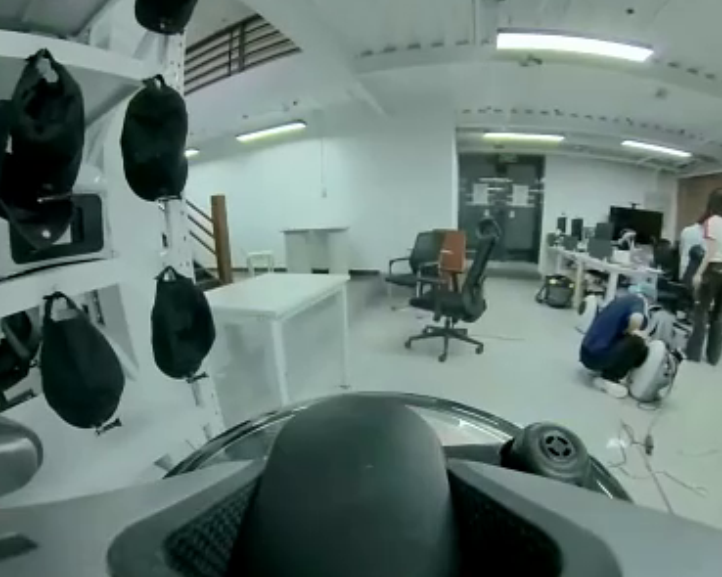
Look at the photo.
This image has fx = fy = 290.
**Depth estimate for point x=452, y=69, please. (Unit: m) Digits only.**
2.95

**Depth estimate for point x=464, y=180, please. (Unit: m) Digits only.**
5.06

**Depth estimate for point x=355, y=257, please. (Unit: m) Digits only.**
4.42

**Depth estimate for point x=370, y=499, please. (Unit: m) Digits only.**
0.08

